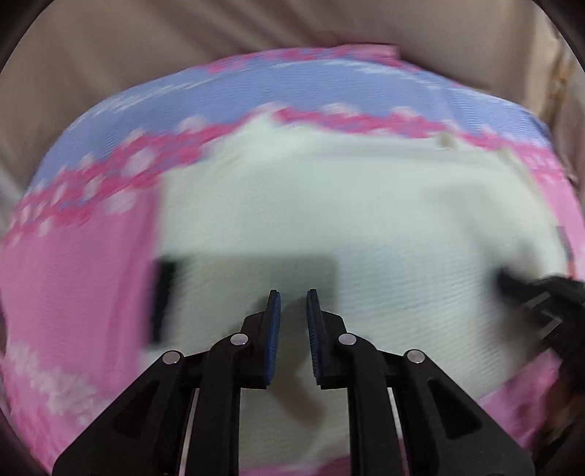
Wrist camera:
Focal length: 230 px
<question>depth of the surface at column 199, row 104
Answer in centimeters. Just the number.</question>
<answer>25.0</answer>
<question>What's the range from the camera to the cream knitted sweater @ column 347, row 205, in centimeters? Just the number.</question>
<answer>16.9</answer>
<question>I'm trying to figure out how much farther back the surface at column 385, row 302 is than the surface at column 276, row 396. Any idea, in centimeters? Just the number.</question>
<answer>2.7</answer>
